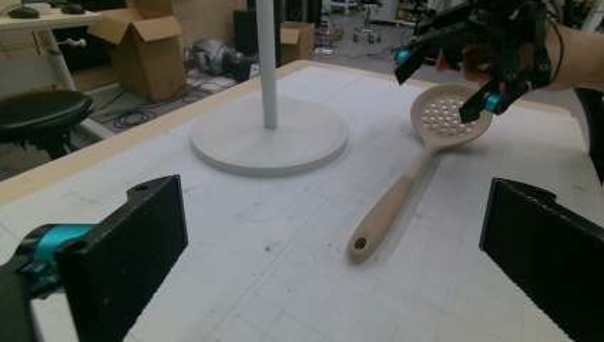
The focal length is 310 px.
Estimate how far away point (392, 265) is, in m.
0.249
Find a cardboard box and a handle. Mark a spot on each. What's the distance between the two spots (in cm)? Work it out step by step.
Cardboard box: pixel (138, 30), depth ≈ 183.7 cm
Handle: pixel (369, 234), depth ≈ 25.7 cm
Difference in the image plane ≈ 136.6 cm
Depth difference = 183.7 - 25.7 = 158.0 cm
Straight-line distance = √(difference in the image plane² + depth difference²) = √(136.6² + 158.0²) = 208.9 cm
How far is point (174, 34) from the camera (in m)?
2.023
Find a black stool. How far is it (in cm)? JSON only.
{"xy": [40, 116], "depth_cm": 94.0}
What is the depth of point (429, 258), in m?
0.256
